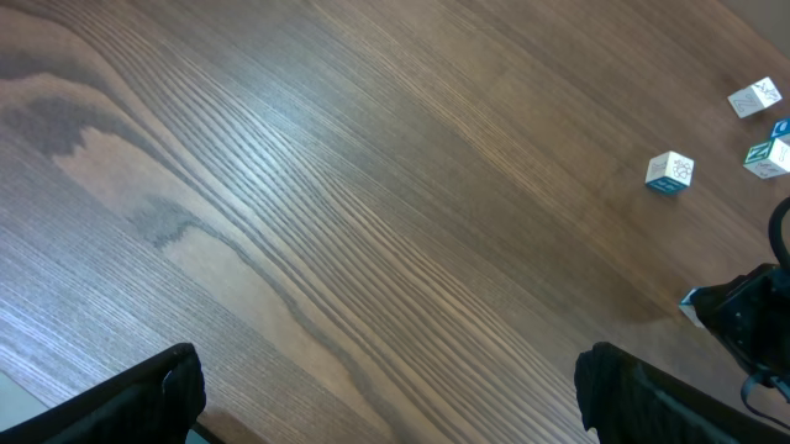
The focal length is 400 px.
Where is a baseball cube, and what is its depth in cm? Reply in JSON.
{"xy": [670, 168], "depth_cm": 41.6}
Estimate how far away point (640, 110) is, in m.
0.459
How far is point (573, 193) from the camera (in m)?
0.426
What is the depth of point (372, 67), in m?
0.414
